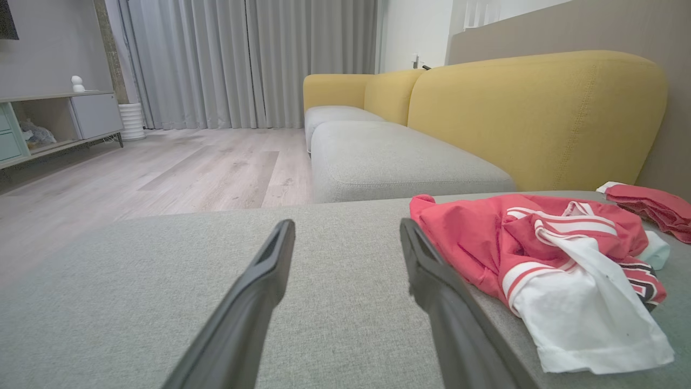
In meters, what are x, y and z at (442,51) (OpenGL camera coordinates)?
(0.662, 1.063, -1.785)

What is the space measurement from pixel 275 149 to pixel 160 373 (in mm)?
2372

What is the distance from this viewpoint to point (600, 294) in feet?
0.61

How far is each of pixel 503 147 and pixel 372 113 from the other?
146.7 cm

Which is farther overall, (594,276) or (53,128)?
(53,128)

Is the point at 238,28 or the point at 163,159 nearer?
the point at 163,159

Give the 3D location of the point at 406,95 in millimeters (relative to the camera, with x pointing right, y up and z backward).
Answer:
(387, 707, -1670)

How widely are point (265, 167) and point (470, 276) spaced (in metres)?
1.82

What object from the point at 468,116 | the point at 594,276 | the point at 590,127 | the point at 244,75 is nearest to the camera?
the point at 594,276

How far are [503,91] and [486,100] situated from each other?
0.271 ft

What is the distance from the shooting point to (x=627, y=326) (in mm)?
180

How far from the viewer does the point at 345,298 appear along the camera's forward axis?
0.24 m

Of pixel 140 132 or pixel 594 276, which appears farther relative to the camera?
pixel 140 132

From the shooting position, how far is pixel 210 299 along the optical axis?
0.791ft

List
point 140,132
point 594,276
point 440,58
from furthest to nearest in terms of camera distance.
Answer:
point 140,132 → point 440,58 → point 594,276

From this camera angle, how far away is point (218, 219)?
1.287 feet

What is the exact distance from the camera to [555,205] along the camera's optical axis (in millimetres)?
358

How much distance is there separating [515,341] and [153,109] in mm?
4174

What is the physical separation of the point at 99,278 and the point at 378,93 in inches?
88.96

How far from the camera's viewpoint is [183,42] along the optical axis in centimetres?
302.0

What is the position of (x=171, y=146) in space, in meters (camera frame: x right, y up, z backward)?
(-1.650, 0.574, -2.471)

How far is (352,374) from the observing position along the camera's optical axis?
7.19 inches

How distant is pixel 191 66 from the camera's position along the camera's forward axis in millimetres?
3124
